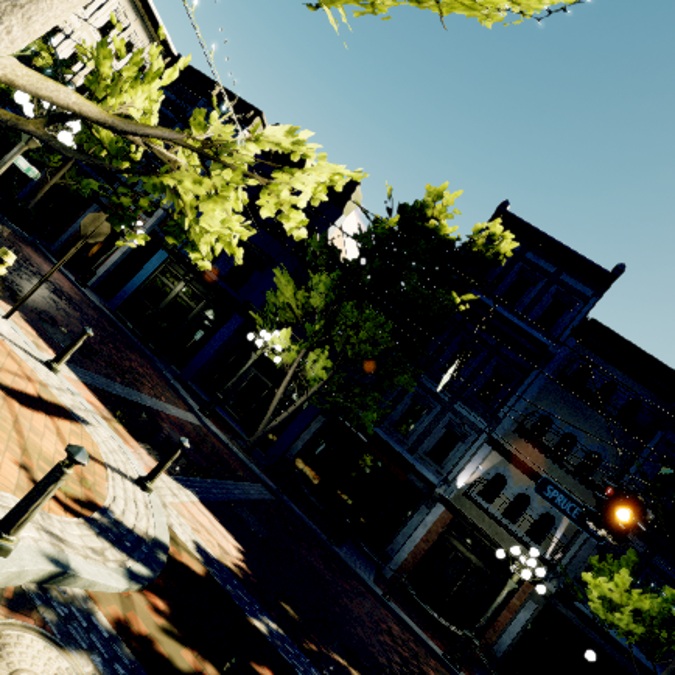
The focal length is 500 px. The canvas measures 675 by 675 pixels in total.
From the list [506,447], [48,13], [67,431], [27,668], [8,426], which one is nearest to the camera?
[48,13]

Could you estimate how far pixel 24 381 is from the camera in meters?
6.47

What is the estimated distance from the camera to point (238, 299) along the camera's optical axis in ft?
70.6

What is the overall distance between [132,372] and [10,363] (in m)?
7.31

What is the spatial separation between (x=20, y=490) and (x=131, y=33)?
31001 mm

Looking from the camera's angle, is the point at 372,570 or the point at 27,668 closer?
the point at 27,668

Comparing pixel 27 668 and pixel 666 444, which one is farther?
pixel 666 444

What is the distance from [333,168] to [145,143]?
132 cm

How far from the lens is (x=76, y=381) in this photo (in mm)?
8733

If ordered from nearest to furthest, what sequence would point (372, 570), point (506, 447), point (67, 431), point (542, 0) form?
point (542, 0)
point (67, 431)
point (372, 570)
point (506, 447)

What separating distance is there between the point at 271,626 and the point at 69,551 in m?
3.33

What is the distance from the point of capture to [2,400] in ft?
17.9

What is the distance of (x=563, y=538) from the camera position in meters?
17.9

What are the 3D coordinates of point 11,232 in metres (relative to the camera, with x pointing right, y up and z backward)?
(-12.84, 4.13, -18.56)

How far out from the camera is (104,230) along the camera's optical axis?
27.8 ft

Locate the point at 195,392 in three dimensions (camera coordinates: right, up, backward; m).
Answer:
(-5.76, -2.19, -19.58)

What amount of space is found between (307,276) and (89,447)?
15.6 metres

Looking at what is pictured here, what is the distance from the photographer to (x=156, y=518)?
629cm

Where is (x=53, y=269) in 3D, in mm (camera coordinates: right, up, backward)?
(-4871, 1160, -8139)

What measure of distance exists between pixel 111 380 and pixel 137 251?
49.0 ft

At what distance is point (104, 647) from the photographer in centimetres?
366

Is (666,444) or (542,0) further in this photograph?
(666,444)

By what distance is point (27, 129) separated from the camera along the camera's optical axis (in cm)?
300
